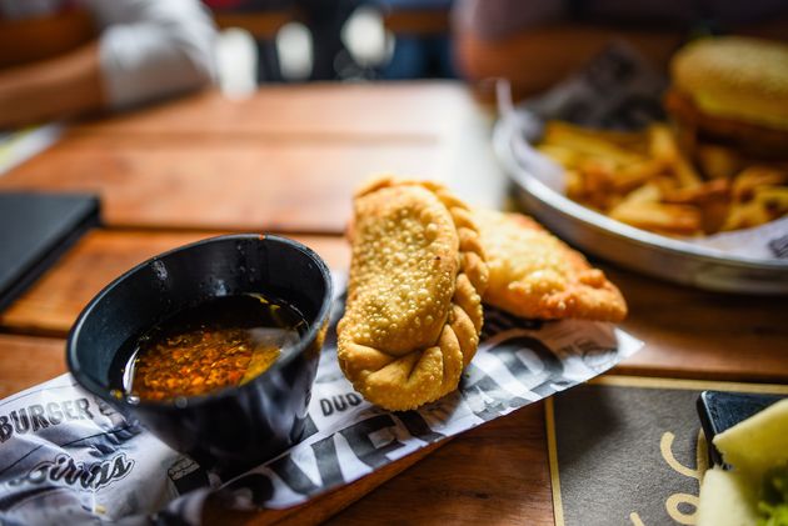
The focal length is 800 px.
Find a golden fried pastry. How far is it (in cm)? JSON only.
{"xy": [410, 292], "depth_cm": 25.7}
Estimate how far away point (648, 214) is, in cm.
33.4
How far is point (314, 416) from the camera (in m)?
0.263
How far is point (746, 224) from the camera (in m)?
0.325
